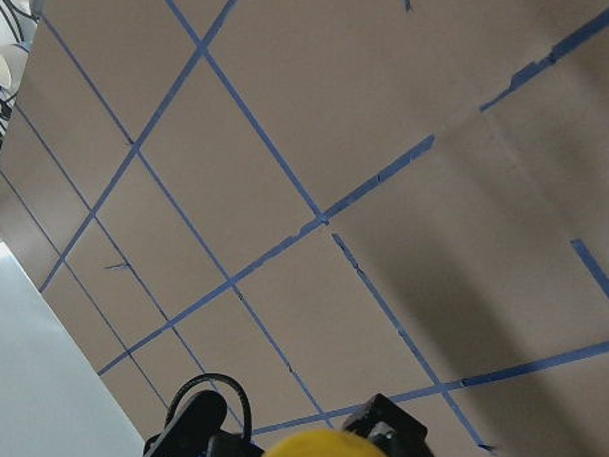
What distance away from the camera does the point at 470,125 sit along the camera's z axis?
54.6 cm

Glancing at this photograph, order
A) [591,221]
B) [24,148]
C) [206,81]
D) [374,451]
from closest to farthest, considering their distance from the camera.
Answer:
1. [374,451]
2. [591,221]
3. [206,81]
4. [24,148]

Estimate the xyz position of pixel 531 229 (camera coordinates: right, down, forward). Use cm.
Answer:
(19.9, 0.1, 55.3)

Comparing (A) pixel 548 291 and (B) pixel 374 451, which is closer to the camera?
(B) pixel 374 451

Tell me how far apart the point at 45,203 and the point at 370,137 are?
81.1 centimetres

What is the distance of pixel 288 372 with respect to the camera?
907mm

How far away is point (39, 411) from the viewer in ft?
7.643

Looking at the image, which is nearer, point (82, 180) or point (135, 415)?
point (82, 180)

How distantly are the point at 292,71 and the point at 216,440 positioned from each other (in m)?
0.537

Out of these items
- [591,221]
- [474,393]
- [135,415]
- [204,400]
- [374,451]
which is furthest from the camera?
[135,415]

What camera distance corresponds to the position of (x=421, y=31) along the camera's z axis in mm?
536

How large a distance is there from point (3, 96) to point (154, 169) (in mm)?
530

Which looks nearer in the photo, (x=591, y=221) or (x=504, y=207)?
(x=591, y=221)

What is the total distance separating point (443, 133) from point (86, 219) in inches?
29.78

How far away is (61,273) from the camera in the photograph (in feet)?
4.273

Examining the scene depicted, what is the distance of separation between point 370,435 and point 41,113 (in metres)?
0.954

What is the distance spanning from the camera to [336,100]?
62.6 cm

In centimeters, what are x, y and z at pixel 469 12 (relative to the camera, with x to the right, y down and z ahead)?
(13.0, -17.1, 50.3)

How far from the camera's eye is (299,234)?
2.471 feet

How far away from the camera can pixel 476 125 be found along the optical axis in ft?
1.779

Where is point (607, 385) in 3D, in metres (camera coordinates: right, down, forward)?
(0.277, 0.144, 0.575)

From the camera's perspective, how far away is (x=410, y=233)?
2.104 ft

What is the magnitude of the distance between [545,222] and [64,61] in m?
0.721
